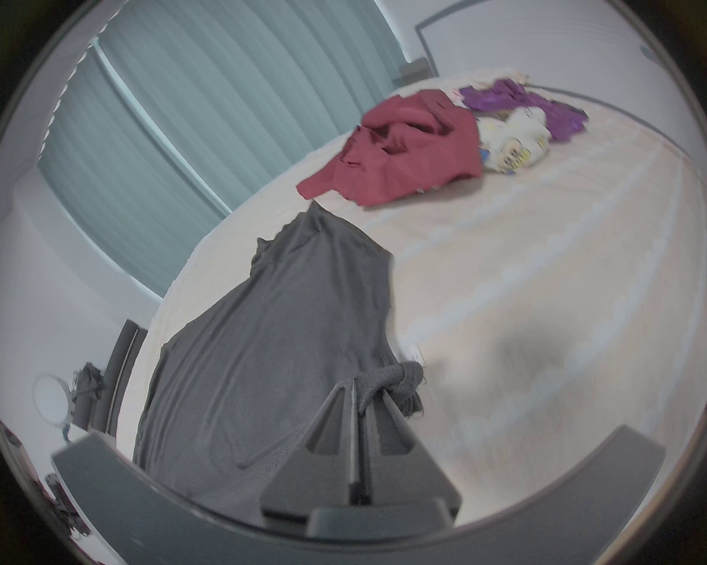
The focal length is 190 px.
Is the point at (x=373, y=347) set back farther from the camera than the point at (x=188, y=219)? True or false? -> false
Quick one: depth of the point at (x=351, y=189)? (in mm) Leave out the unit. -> 258
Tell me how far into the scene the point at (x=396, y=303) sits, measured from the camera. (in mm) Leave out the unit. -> 158
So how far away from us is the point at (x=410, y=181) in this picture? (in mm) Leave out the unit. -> 189
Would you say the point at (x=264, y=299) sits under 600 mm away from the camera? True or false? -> true
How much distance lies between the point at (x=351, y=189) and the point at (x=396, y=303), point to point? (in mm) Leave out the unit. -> 185
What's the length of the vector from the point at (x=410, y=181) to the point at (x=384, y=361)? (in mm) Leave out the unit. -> 182
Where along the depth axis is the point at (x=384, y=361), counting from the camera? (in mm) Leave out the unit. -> 131
